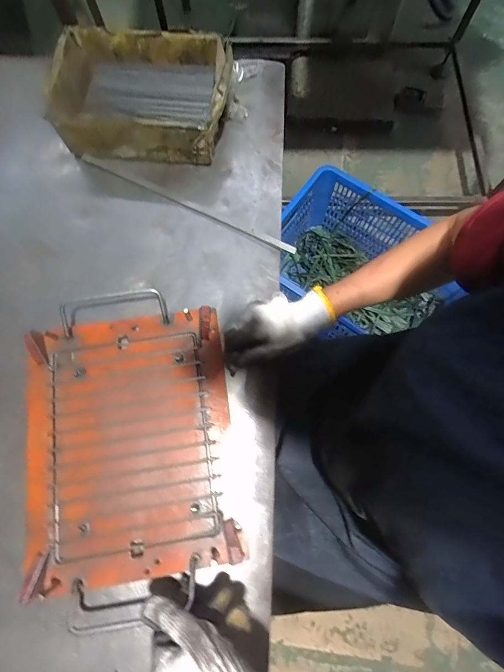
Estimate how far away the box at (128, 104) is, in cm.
51.6
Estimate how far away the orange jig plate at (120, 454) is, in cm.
41.0
